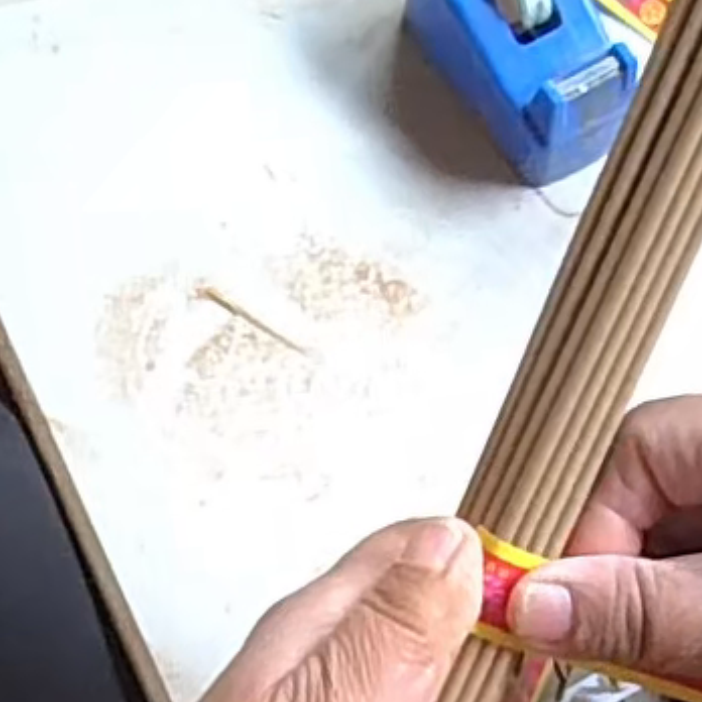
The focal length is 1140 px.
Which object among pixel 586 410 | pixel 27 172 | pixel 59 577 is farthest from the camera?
pixel 27 172

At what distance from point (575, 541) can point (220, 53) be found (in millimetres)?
308

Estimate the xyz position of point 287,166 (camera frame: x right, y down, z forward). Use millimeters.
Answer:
(-25, -73, 460)

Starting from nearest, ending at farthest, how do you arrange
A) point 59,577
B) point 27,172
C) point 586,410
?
point 586,410
point 59,577
point 27,172

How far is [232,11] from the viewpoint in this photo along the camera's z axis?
484mm

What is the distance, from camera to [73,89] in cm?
47.2

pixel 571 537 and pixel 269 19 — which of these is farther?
pixel 269 19

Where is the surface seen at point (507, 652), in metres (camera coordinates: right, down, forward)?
(0.033, 0.063, 0.237)

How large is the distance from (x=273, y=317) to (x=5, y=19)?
0.173 meters

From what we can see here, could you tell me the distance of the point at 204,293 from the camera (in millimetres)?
442

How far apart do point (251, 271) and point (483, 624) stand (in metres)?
0.236

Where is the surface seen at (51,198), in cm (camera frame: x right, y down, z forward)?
(-11.4, -5.8, 45.1)

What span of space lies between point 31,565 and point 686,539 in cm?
25.1

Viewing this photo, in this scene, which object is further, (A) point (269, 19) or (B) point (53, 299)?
(A) point (269, 19)

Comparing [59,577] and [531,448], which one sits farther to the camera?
[59,577]

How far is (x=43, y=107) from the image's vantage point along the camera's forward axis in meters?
0.467

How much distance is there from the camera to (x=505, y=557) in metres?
0.233

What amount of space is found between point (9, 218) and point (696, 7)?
0.296m

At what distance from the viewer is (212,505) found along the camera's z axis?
41.2 cm

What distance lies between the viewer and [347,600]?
0.236 metres

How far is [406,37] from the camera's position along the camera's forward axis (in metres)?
0.475

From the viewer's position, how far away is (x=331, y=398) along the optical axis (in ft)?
1.399

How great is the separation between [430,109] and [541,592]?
0.911 feet
